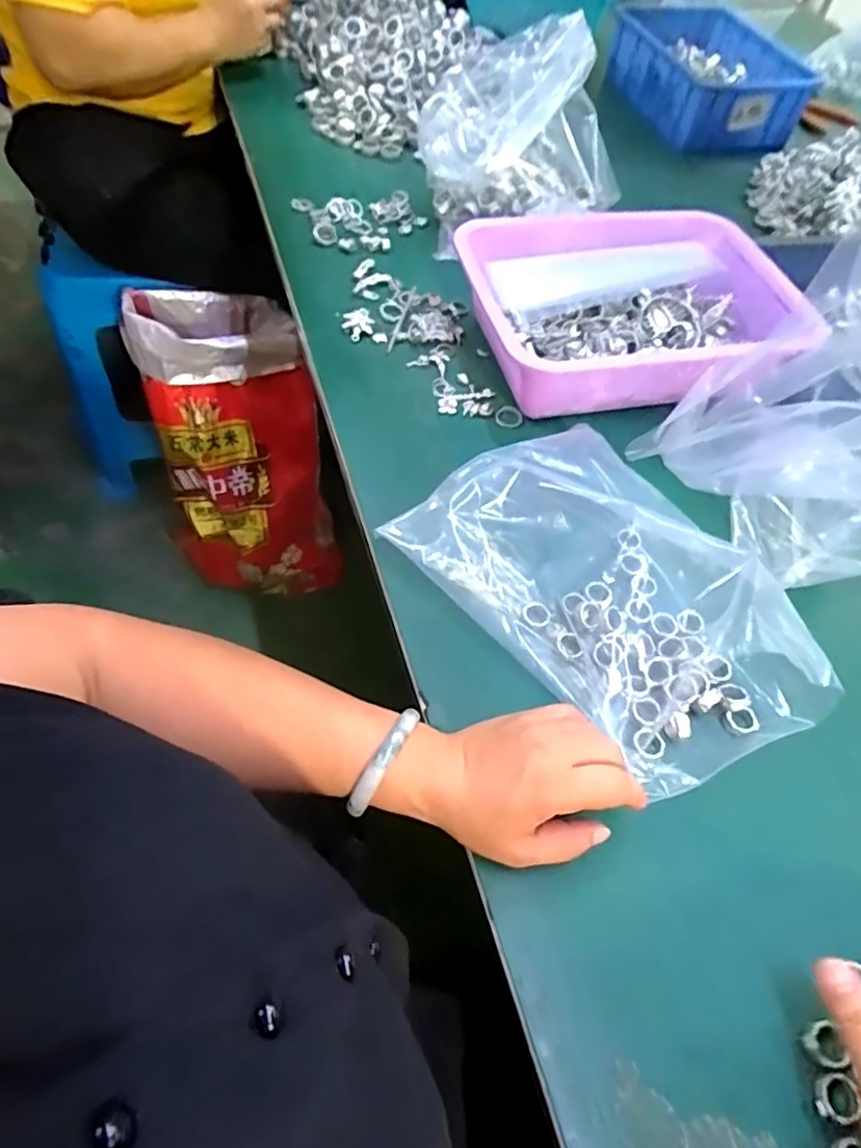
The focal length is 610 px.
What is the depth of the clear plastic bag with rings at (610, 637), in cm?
44.0
